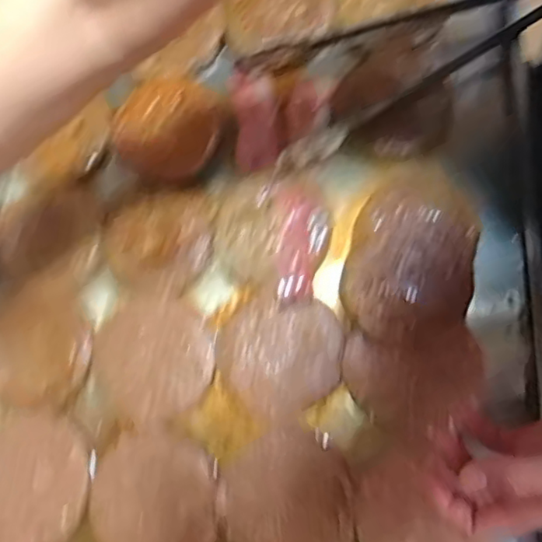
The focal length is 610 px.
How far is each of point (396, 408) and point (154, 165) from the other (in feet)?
0.95

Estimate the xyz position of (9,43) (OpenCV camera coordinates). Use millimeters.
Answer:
(-125, -108, 292)

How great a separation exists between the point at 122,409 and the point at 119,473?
4.9 centimetres

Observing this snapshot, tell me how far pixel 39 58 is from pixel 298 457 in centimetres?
32.7

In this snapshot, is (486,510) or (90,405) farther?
(90,405)

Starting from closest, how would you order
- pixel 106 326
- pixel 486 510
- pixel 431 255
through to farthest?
pixel 486 510
pixel 431 255
pixel 106 326

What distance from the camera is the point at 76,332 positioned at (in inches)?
20.16

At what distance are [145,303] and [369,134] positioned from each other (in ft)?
0.77

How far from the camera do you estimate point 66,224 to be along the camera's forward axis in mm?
523

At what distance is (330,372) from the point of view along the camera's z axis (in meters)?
0.48

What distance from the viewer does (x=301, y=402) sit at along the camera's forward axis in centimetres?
47.8

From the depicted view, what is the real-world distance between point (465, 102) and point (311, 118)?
146 mm

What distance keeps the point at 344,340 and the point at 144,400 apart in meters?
0.17

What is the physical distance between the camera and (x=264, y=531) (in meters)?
0.45

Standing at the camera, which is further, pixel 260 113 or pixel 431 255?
pixel 260 113

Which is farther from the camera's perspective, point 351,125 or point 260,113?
point 260,113

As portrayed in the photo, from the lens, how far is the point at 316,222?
1.603ft

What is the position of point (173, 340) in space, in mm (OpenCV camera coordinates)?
(-80, 58, 503)

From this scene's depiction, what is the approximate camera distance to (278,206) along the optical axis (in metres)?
0.50

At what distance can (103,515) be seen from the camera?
474mm

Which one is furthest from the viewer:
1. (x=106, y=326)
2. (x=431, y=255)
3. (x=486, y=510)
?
(x=106, y=326)

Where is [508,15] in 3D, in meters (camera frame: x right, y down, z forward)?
(0.206, -0.220, 0.521)

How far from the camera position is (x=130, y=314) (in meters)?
0.51
